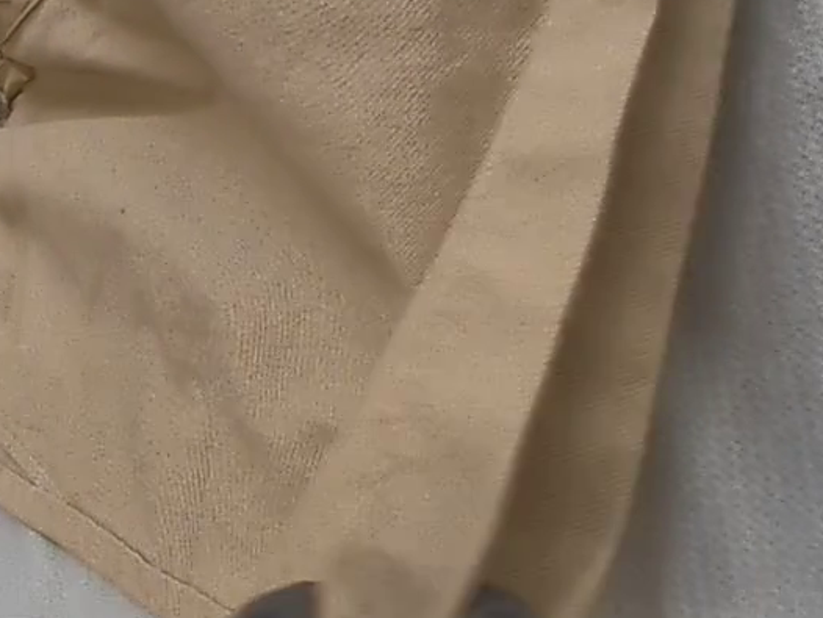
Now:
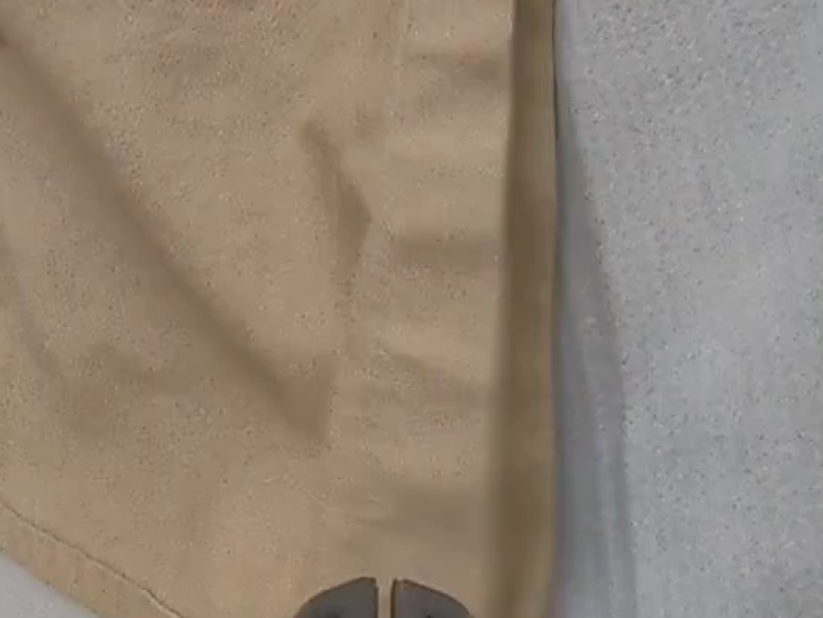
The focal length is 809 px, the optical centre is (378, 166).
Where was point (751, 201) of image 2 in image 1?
out of view
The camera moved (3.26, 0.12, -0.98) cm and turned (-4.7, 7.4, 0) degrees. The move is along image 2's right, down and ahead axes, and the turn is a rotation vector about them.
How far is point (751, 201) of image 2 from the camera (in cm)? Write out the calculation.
Same point in image 1: out of view, so can't triangulate
Depth ≈ 10.9 cm
